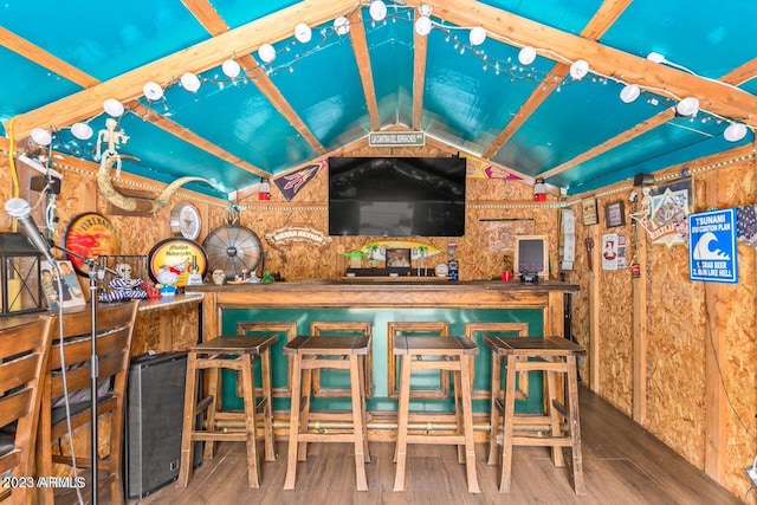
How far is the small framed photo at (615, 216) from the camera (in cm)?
339.3
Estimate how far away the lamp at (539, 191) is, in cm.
448.4
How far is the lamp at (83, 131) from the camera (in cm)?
202.9
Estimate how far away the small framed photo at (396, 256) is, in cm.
475.4
